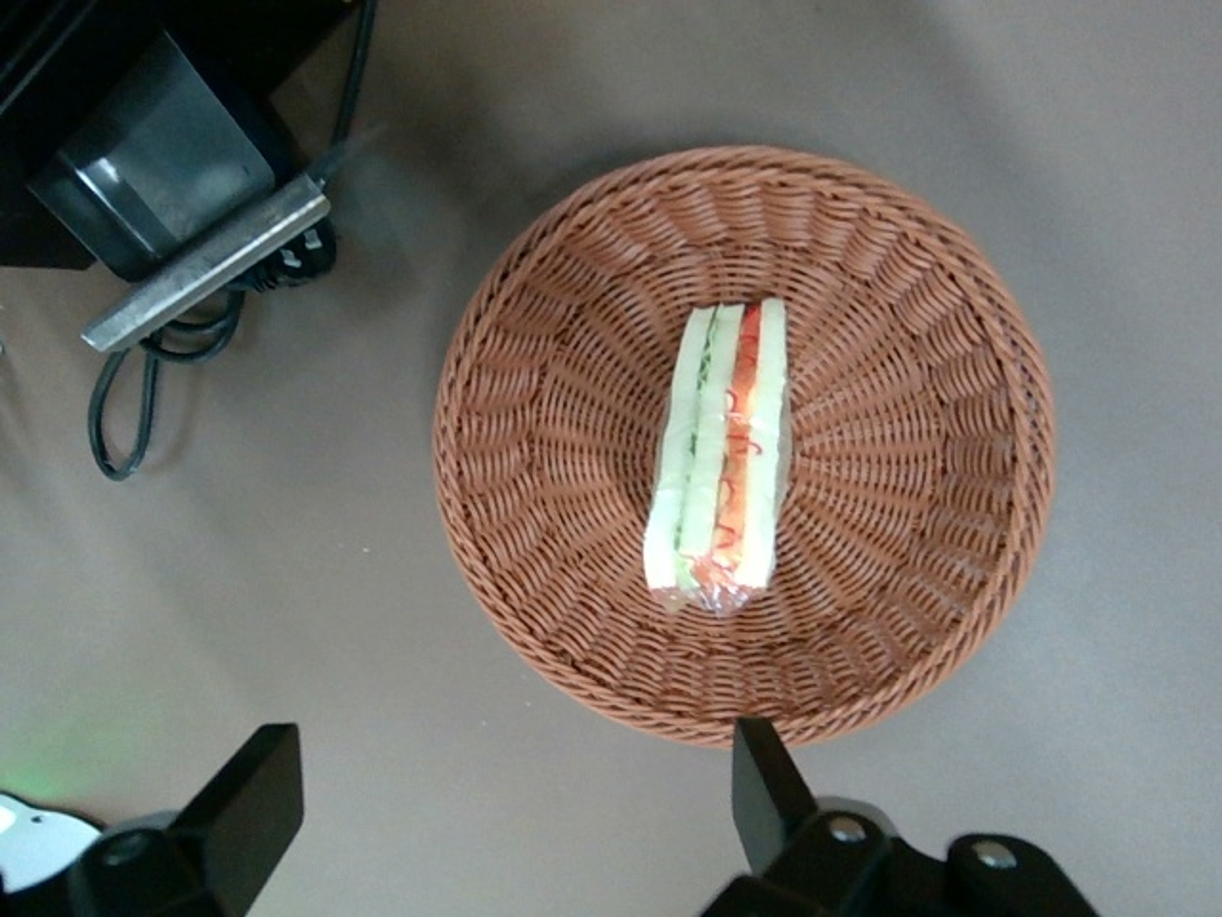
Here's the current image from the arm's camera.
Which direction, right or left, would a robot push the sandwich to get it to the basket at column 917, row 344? right
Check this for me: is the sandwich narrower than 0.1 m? yes
